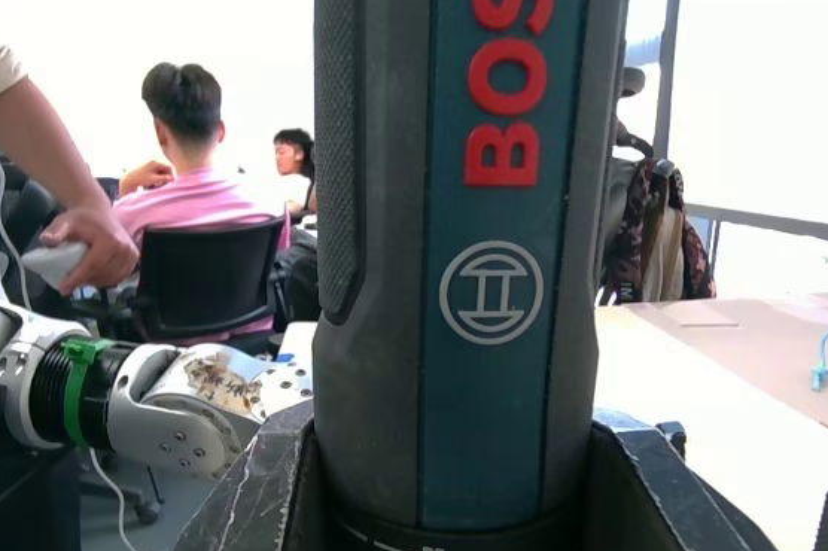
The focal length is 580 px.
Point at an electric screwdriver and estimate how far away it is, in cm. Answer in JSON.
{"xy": [460, 185], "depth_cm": 6.1}
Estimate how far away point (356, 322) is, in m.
0.067
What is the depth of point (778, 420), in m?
0.409
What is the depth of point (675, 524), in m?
0.061
